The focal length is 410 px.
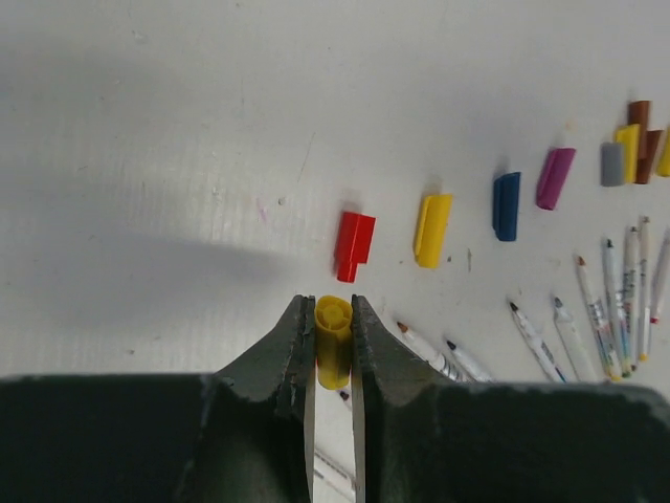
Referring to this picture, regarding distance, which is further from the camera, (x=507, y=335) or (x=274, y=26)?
(x=507, y=335)

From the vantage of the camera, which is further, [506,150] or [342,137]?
[506,150]

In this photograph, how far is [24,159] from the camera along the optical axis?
0.14 m

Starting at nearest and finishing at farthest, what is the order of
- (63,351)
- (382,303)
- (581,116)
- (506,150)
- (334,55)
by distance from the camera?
(63,351) → (334,55) → (382,303) → (506,150) → (581,116)

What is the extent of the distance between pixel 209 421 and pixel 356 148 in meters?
0.18

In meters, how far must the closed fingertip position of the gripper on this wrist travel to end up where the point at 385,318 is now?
0.08

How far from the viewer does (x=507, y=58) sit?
0.23 m

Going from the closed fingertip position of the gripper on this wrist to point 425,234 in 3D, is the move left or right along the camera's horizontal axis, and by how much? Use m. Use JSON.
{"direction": "right", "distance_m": 0.049}

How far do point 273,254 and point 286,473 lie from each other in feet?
0.42

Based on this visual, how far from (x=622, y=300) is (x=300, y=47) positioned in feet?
1.06

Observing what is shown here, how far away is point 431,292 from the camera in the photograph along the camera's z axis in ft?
0.78

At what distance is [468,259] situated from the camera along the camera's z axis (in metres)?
0.25

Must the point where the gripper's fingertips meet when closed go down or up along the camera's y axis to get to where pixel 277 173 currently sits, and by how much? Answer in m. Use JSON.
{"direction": "up", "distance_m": 0.054}

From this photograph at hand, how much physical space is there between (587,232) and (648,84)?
12.3 centimetres

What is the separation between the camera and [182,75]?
157 mm

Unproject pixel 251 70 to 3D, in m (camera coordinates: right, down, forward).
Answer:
(-0.035, -0.076, 0.169)

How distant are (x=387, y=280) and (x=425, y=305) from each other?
0.03 m

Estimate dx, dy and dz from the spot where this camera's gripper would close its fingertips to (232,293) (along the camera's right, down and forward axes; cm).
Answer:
(-4.5, -0.1, 3.2)

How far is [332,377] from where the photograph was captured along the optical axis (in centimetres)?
13.1

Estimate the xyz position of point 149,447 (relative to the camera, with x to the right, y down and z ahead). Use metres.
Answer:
(-0.014, 0.014, 0.031)

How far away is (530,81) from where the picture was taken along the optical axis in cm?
24.7

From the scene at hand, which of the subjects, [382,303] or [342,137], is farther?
[382,303]

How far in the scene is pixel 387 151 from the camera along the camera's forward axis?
0.21 m

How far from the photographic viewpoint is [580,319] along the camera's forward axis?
31.8 cm

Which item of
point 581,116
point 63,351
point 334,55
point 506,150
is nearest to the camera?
point 63,351

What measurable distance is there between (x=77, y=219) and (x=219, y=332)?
72 millimetres

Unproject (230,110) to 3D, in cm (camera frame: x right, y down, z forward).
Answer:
(-4.3, -5.9, 16.8)
